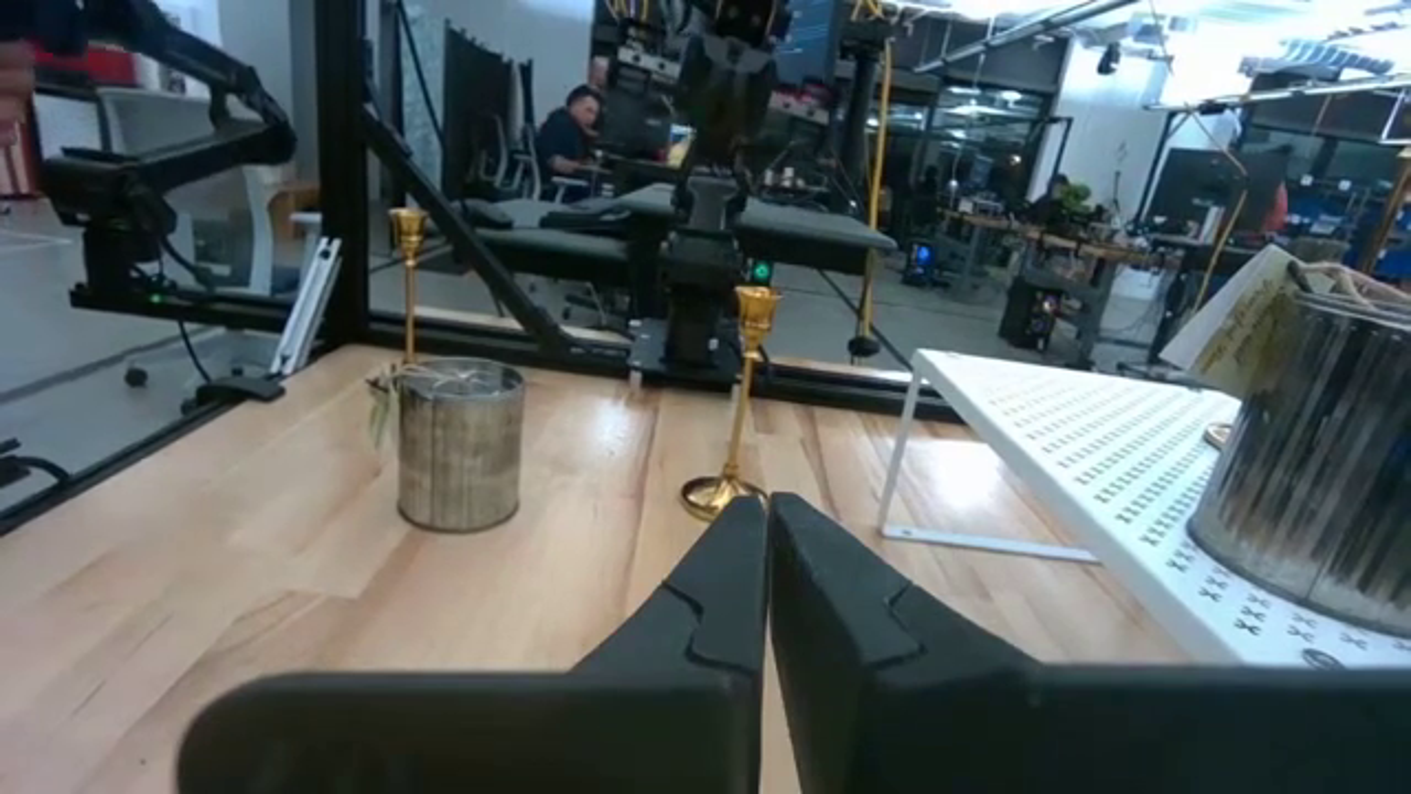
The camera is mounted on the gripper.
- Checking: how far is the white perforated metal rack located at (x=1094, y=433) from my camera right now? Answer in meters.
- Approximately 0.366 m.
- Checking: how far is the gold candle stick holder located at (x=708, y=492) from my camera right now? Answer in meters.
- Approximately 0.530 m.
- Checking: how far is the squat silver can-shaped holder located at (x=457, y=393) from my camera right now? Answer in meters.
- Approximately 0.424 m.
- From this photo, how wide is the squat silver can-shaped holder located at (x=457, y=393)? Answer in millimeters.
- My estimate is 70 mm.
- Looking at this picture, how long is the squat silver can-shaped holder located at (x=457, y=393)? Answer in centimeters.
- About 10.9 cm, I think.
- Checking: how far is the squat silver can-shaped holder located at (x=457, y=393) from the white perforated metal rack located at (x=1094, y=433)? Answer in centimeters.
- approx 35.1 cm
